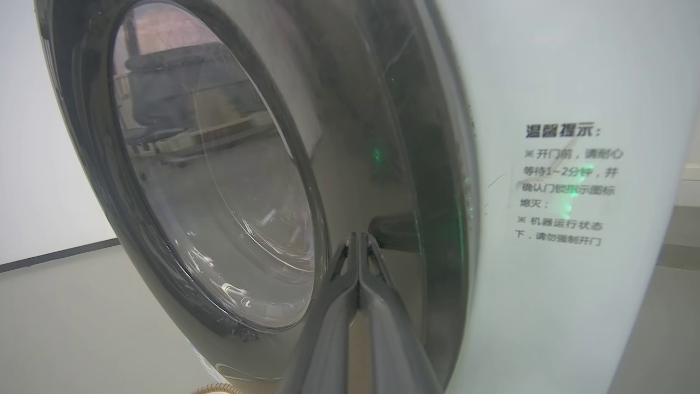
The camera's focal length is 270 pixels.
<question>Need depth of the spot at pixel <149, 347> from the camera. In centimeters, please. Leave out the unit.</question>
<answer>65.2</answer>
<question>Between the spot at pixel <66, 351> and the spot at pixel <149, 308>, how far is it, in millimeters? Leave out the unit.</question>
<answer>203</answer>
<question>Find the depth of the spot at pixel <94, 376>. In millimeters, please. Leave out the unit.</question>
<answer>588</answer>
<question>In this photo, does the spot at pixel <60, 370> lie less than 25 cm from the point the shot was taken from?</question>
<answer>no</answer>
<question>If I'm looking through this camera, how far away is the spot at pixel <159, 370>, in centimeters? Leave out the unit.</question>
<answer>58.8</answer>
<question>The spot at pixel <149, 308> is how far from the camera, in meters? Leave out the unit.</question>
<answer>0.783</answer>
